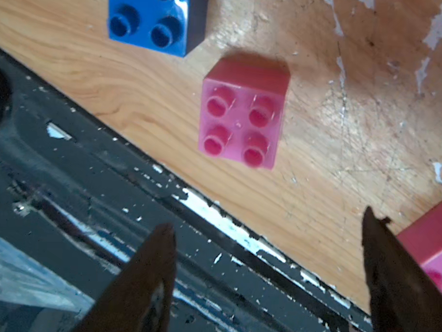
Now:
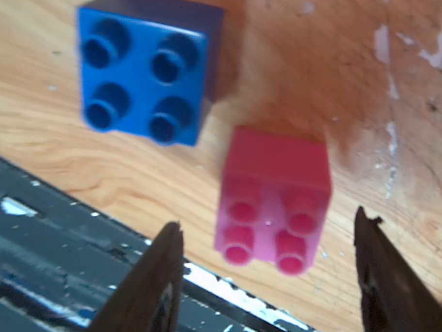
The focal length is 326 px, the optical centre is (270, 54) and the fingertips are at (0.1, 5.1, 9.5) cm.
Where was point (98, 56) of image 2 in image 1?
out of view
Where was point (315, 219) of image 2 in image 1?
[269, 116]
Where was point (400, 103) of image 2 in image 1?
[345, 40]
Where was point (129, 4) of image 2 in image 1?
out of view
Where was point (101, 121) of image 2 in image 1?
[119, 31]
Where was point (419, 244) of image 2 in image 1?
[373, 171]
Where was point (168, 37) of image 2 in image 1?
out of view
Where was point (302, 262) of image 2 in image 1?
[262, 157]
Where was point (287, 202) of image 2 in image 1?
[251, 104]
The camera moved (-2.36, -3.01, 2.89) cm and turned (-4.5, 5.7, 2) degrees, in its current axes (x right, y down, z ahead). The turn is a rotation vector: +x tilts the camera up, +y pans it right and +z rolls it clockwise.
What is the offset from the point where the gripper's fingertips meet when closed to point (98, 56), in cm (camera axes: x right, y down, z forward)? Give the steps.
Match in image 1: out of view, so can't triangulate
Depth ~ 8.1 cm
Right of the camera = (x - centre x) * depth / focal length = (98 - 270) * 8.1 / 326 = -4.3 cm
Down from the camera = (y - centre y) * depth / focal length = (56 - 54) * 8.1 / 326 = 0.0 cm
From the fingertips = (right, down, depth) - fingertips = (-4.3, 0.0, 8.1) - (0.1, 5.1, 9.5) = (-4.4, -5.1, -1.4) cm
Is that point where the fingertips would close? no
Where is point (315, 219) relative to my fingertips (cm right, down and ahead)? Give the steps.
Match in image 1: (269, 116)
Lens distortion: small
With the camera's turn undone = (269, 116) rotated by (4.5, -5.7, -2) degrees = (238, 91)
Shift in y = 91 - 219 = -128 px
Pixels from centre = 91 - 54 = 37 px
Depth = (focal length * move down - pixels from centre * move ahead) / shift = (326 * (-3.01) - 37 * 2.89) / (-128) = (-981.26 - 106.93) / (-128) = -1088.19 / (-128) = 8.5 cm
Right of the camera ~ 1.2 cm
Down from the camera ~ 4.0 cm
From the fingertips = (right, down, depth) - fingertips = (1.2, 4.0, 8.5) - (0.1, 5.1, 9.5) = (1.1, -1.1, -1.0) cm
Is that point where the fingertips would close? maybe
